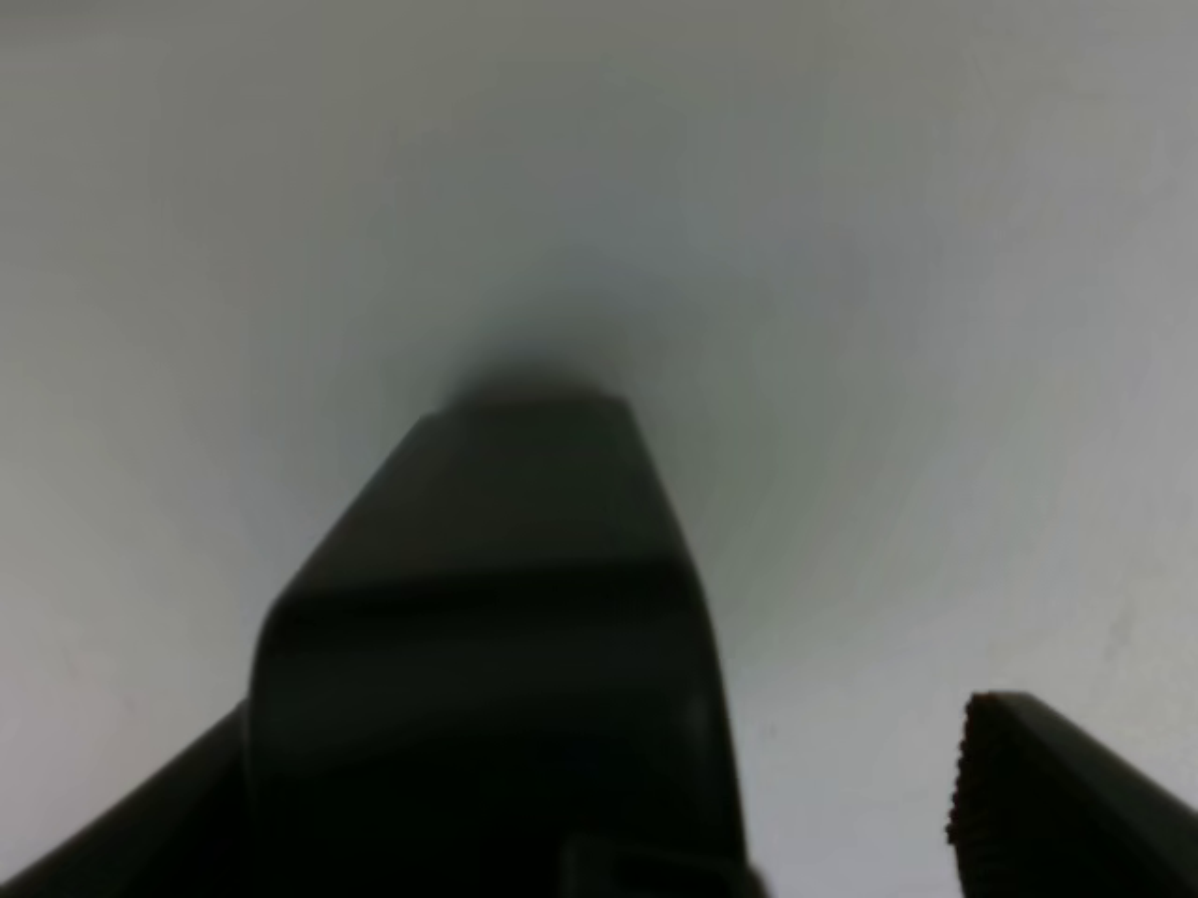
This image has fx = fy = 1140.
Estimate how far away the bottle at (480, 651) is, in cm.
8.4
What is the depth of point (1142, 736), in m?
0.183
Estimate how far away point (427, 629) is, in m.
0.084
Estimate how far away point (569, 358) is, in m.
0.166
